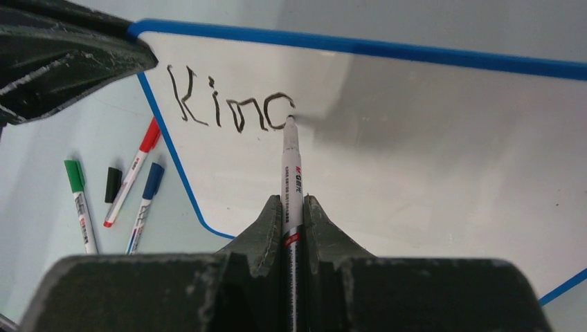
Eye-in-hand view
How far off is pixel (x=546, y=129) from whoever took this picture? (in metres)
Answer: 0.136
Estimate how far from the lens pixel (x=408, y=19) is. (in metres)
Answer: 0.305
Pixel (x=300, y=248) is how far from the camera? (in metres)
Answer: 0.108
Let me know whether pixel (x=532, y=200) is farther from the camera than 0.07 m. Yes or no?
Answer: yes
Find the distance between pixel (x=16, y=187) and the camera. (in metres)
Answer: 0.382
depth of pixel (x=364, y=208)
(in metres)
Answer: 0.214
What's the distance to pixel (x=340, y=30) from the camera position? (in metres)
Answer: 0.317
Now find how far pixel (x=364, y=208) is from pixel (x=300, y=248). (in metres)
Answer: 0.116
